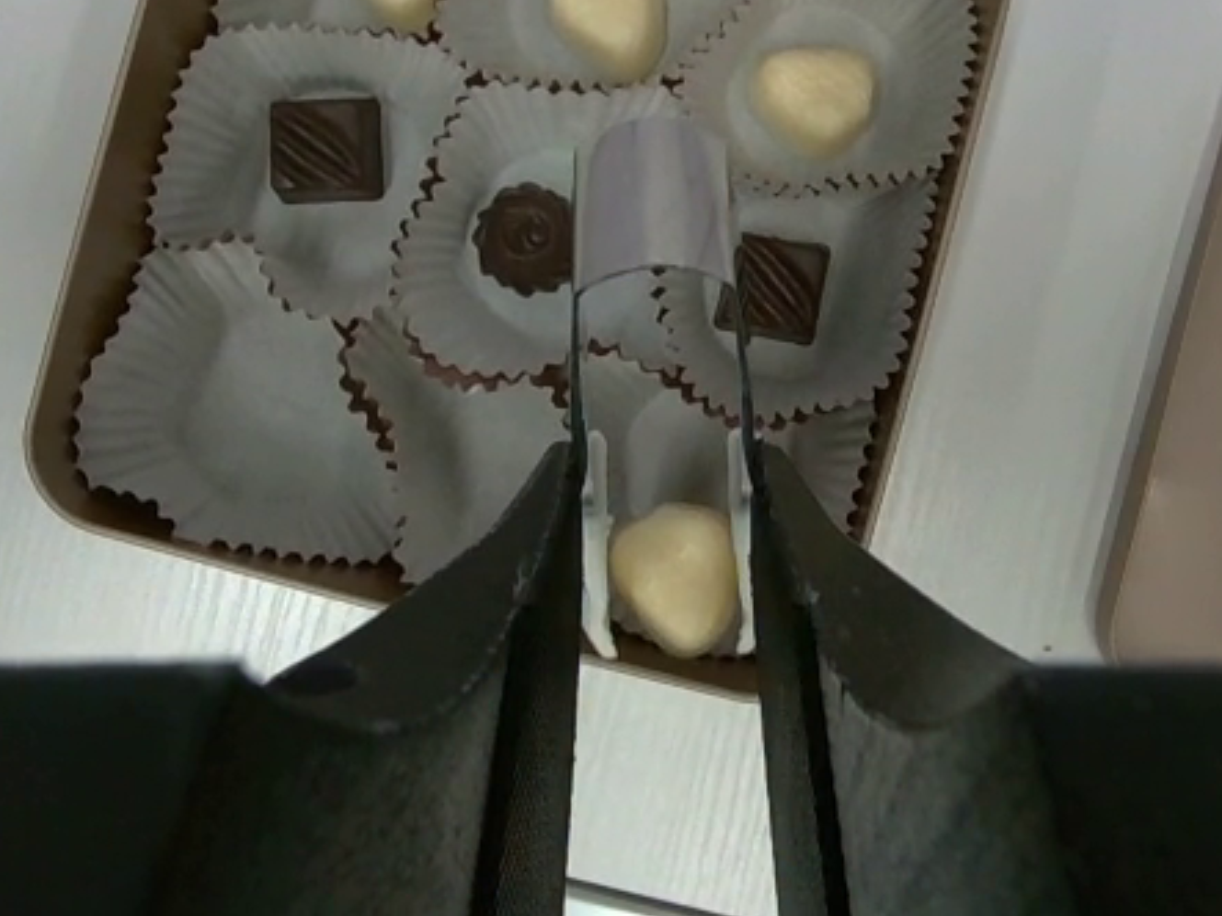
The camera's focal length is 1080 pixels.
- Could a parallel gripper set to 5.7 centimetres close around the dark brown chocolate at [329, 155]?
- yes
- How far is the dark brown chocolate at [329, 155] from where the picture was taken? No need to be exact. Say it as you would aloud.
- twenty-seven centimetres
